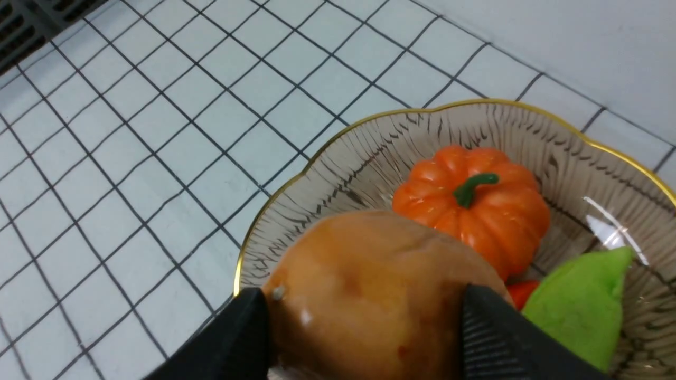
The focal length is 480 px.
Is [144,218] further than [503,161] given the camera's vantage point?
Yes

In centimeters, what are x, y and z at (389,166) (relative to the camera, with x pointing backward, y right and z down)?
(-33.8, 2.9, -2.3)

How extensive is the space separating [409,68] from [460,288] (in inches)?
11.61

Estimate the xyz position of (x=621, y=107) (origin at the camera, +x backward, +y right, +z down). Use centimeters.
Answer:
(-32.3, 18.3, -6.1)

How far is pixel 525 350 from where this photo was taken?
3.30 inches

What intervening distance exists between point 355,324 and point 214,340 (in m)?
0.028

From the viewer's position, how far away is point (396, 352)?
0.097 m

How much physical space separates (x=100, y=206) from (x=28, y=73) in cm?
19.9

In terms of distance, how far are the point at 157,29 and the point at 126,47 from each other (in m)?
0.034

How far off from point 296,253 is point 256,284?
0.628ft

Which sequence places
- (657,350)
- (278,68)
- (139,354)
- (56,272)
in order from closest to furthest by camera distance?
(657,350)
(139,354)
(56,272)
(278,68)

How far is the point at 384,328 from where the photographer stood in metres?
0.097

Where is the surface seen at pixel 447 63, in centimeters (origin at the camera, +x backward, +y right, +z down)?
(-37.3, 7.7, -10.6)

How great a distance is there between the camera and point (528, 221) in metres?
0.257

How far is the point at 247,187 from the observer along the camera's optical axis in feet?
1.185

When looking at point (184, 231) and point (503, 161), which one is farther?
point (184, 231)

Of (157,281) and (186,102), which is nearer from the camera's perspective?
(157,281)

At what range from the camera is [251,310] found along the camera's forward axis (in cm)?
10.1

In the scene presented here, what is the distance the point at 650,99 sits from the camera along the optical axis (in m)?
0.319

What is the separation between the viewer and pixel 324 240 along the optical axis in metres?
0.112

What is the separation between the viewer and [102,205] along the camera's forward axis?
381 mm

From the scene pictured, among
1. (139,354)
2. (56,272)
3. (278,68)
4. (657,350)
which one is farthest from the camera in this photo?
(278,68)

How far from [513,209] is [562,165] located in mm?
60
